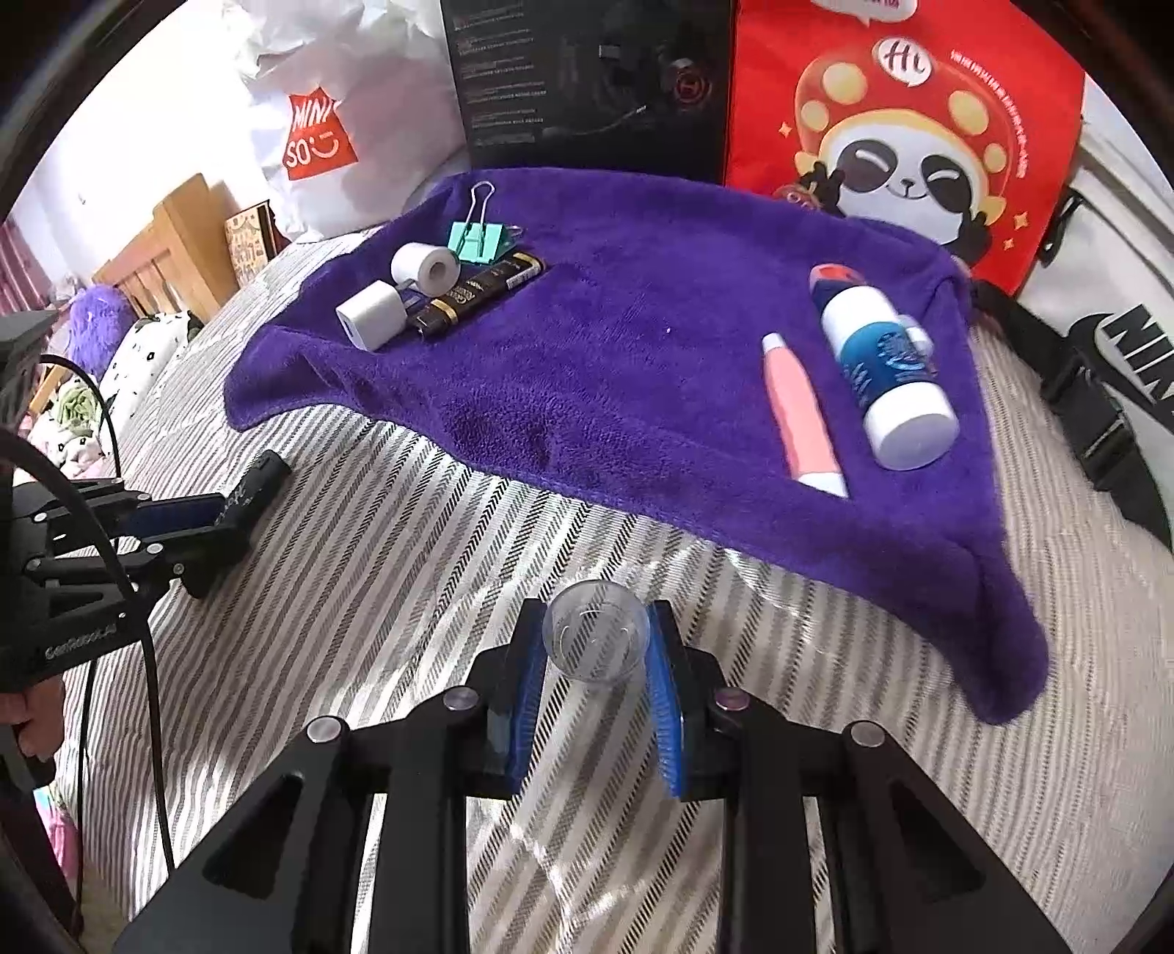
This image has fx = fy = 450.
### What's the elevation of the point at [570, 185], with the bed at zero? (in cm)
2.9cm

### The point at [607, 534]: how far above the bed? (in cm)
0.0cm

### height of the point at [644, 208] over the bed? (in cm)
1.8cm

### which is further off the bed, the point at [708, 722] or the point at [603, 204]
the point at [708, 722]

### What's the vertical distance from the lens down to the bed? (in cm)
13.4cm

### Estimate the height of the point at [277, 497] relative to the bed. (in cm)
0.0cm

